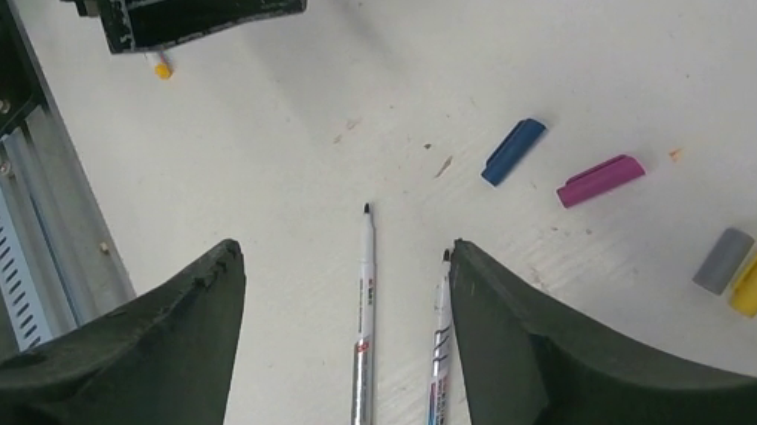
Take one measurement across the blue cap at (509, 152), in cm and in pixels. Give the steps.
Actual size: about 4.1 cm
Edge pixels: (486, 180), (536, 121)
Size in the image = sqrt((536 - 486)^2 + (180 - 121)^2) = 77 px
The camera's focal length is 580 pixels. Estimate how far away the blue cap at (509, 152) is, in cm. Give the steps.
Distance from the camera = focal length * actual size / size in the image = 580 * 4.1 / 77 = 30.9 cm
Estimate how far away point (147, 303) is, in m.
0.100
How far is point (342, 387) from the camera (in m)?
0.339
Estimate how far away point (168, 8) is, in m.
0.239
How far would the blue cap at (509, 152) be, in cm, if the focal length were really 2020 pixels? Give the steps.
Distance from the camera = focal length * actual size / size in the image = 2020 * 4.1 / 77 = 107.6 cm
